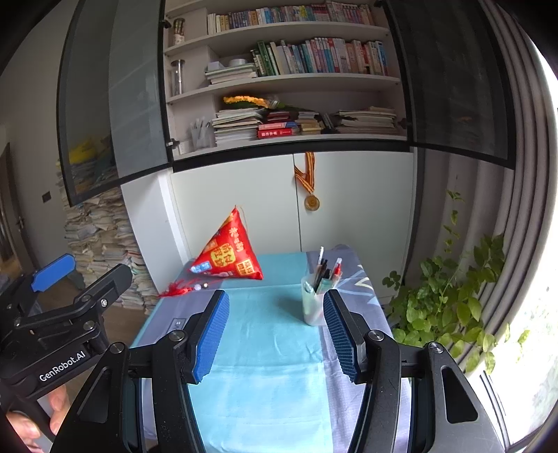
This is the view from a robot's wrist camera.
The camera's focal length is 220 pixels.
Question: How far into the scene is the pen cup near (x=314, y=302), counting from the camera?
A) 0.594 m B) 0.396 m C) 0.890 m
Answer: B

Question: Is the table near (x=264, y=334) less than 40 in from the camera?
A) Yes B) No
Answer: A

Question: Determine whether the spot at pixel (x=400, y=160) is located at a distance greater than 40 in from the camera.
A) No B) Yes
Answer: A

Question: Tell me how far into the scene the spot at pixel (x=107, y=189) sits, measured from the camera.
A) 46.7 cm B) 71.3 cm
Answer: A

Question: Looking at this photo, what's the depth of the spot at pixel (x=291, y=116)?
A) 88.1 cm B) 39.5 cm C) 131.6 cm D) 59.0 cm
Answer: A

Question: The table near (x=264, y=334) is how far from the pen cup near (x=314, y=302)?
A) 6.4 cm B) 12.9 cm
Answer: B

